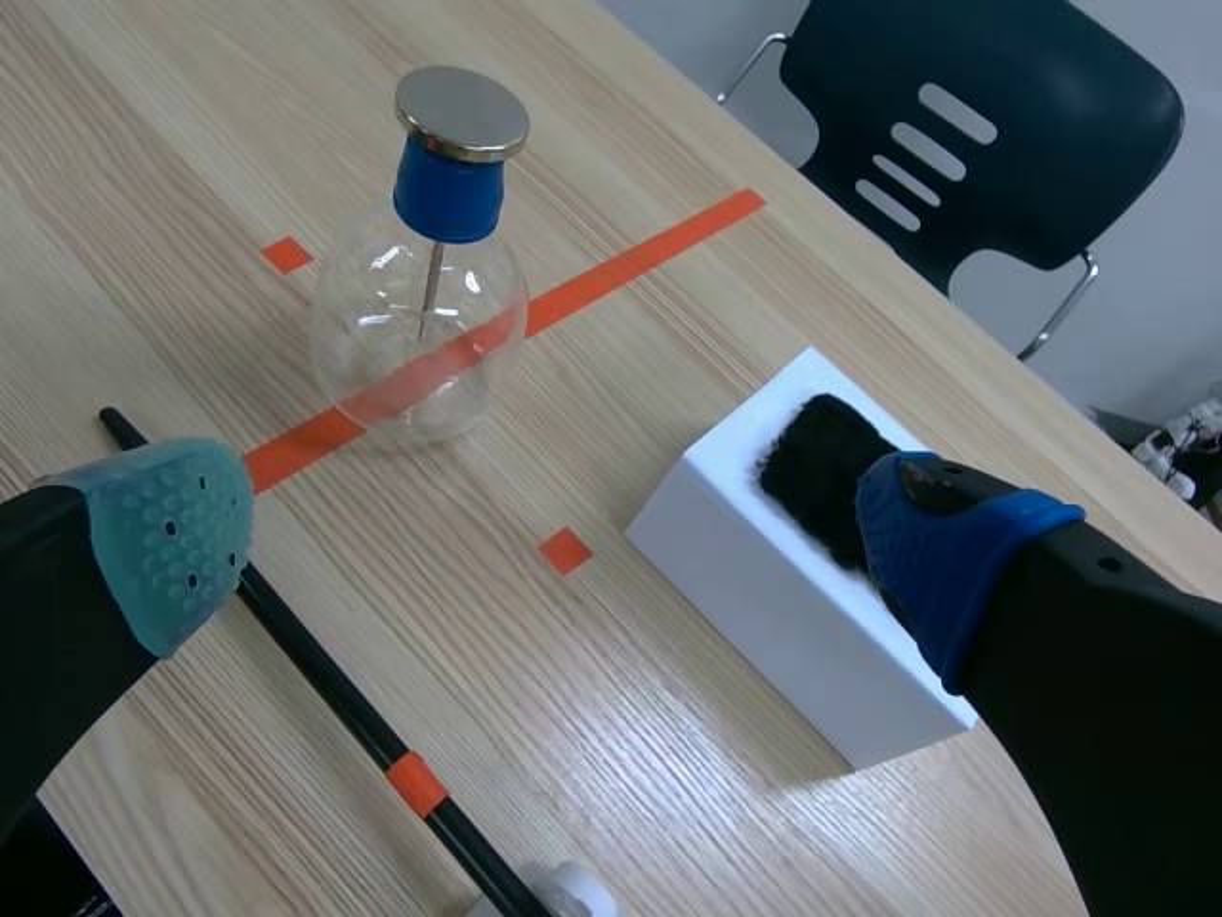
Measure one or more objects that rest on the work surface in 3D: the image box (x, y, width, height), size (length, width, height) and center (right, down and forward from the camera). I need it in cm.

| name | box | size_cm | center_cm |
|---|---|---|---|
| clear glass flask | [311, 67, 218, 378] | [7.3, 7.3, 15.4] | [-7.7, -6.4, 30.6] |

